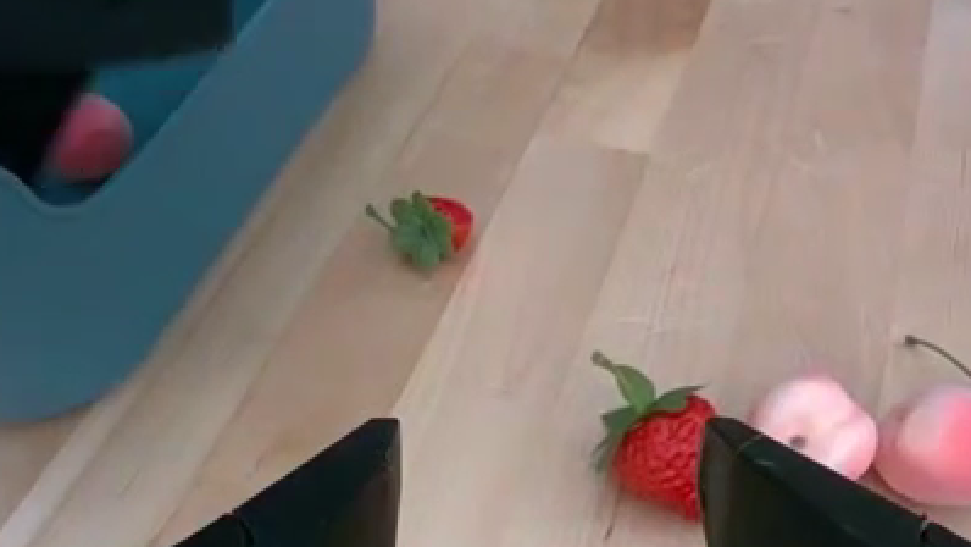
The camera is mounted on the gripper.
With image x growing to the right, if the target is the pink ball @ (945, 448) and the gripper is at the strawberry @ (430, 230), is the error (target x minus gripper x) positive or negative?
Positive.

Which answer, right or left, is the mistaken side of the gripper where the pink ball sits in the camera view?
Left.

